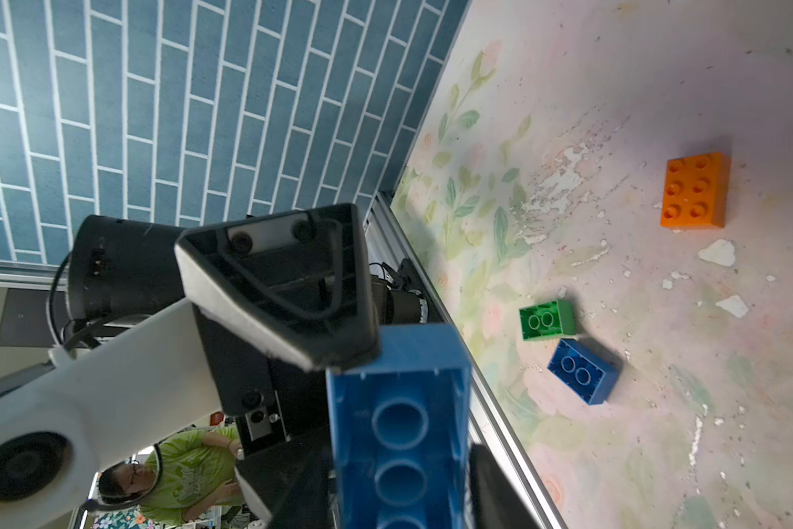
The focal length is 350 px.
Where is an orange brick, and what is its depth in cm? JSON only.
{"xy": [696, 190], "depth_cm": 25.4}
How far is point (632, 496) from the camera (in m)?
0.284
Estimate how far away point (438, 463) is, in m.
0.086
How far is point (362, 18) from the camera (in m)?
0.565
